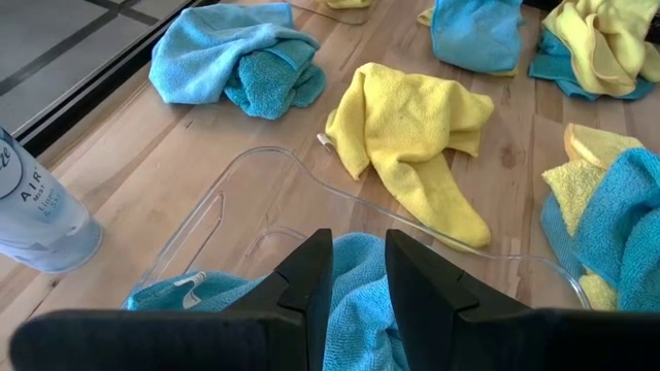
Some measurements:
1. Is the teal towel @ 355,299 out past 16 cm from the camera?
Yes.
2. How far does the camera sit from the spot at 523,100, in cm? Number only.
47.5
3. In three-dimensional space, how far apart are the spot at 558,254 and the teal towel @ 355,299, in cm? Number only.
24.2
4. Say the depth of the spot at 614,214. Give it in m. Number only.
0.300
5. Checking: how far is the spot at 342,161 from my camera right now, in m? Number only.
0.374
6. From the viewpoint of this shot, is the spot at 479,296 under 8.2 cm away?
Yes.
